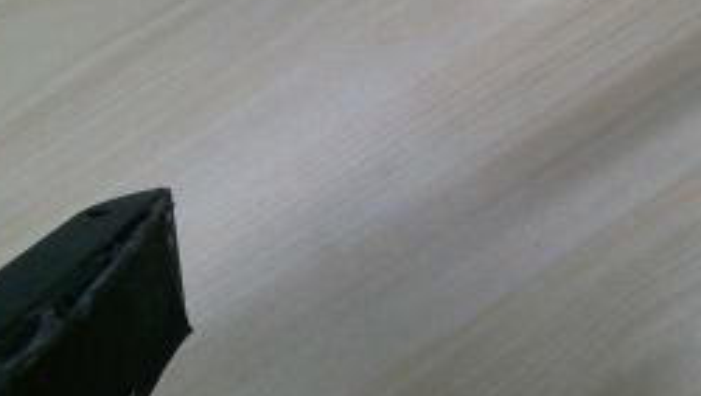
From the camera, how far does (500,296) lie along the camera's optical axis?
14.0 cm

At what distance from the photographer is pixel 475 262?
0.144 meters

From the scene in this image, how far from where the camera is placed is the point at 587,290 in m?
0.136

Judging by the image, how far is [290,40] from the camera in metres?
0.177

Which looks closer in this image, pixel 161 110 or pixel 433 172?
pixel 433 172

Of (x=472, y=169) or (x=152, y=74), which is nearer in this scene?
(x=472, y=169)

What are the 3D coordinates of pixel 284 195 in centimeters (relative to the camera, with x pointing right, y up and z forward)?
(-1.7, 0.1, 16.2)

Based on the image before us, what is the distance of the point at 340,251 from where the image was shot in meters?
0.153

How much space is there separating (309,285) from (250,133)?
1.80 inches

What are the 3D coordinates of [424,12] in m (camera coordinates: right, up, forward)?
(0.021, 0.052, 0.170)

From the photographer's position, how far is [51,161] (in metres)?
0.182

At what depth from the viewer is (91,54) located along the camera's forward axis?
191mm

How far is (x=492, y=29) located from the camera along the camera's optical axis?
163 millimetres

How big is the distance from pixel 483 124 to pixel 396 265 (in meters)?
0.042

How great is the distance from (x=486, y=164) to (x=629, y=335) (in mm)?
52

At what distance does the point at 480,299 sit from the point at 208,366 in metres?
0.067

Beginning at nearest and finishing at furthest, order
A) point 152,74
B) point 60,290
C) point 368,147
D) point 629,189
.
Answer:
point 60,290 → point 629,189 → point 368,147 → point 152,74
